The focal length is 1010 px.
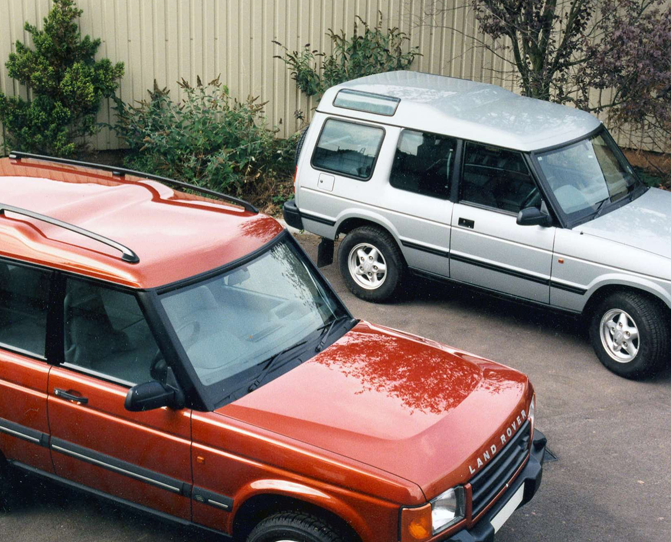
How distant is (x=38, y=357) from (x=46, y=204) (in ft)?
3.23

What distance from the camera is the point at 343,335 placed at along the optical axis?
5.90 metres

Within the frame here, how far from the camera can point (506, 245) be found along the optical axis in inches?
340

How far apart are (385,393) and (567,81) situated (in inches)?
331

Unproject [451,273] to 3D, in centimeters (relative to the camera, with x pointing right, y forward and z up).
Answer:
(103, 906, -2)

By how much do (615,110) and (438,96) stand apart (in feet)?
13.4

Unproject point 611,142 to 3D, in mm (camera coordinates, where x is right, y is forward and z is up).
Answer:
(2525, 9451, 1176)

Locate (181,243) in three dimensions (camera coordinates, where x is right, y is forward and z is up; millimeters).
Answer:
(-845, 5501, 150)

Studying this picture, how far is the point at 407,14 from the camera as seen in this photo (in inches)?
551

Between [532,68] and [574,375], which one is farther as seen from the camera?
[532,68]

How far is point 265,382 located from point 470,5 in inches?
375

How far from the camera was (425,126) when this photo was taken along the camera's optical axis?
356 inches

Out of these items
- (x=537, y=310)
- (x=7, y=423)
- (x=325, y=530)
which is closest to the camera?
(x=325, y=530)

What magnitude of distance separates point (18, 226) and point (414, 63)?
9489 mm

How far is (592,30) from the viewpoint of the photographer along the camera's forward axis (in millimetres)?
12134

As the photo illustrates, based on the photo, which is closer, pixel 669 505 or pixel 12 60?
pixel 669 505

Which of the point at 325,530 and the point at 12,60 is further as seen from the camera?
the point at 12,60

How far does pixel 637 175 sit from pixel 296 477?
6.67 m

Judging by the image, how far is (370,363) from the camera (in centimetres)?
554

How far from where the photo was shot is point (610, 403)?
775 centimetres

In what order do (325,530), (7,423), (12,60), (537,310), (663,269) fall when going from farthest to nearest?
1. (12,60)
2. (537,310)
3. (663,269)
4. (7,423)
5. (325,530)

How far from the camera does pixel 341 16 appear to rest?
1363 centimetres

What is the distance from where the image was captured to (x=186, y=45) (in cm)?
1301
